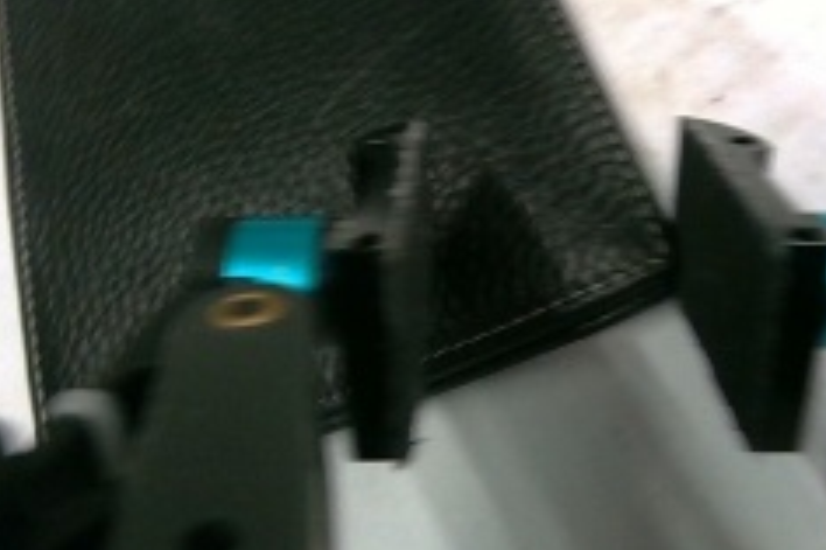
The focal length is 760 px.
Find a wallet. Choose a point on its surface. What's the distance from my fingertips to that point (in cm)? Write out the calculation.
Where the fingertips would meet: at (552, 271), depth ≈ 11.2 cm
Wallet: at (306, 5), depth ≈ 13.0 cm
Ahead = object depth − fingertip depth = 13.0 − 11.2 = 1.8 cm
Right of the fingertips ≈ -4.1 cm
Down from the fingertips ≈ -4.4 cm
Total distance = √(ahead² + right² + down²) = √(1.8² + (-4.1)² + (-4.4)²) = 6.3 cm
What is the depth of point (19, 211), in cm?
13.3
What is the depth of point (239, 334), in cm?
6.4
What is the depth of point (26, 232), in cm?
13.0
